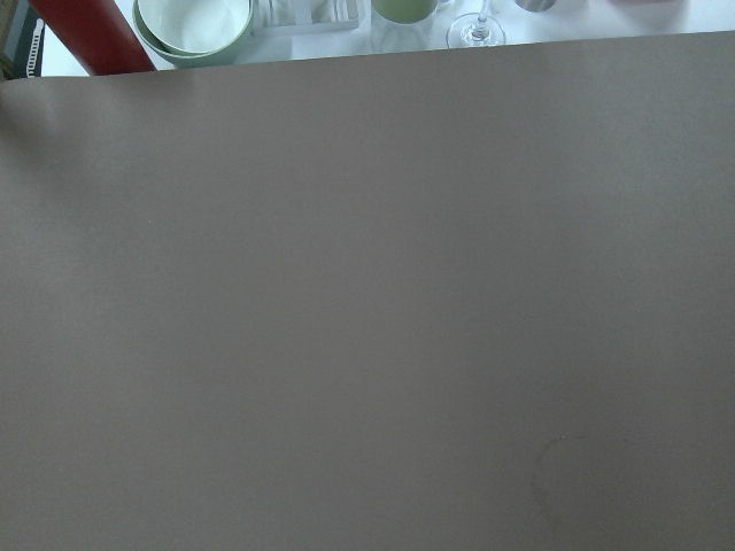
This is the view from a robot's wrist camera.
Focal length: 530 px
Q1. Quick one: depth of point [649, 504]? I need it in cm. Leave out the unit.
A1. 41.5

Q2. Between point [122, 110] and point [474, 390], which is at greater depth?
A2. point [122, 110]

Q3. Distance of point [621, 300] from the lens? I need it in cm. Leave out the unit.
A3. 45.6

Q4. From where the camera is, is point [157, 156] the more distant one compared to point [324, 459]? Answer yes or no.
A4. Yes.

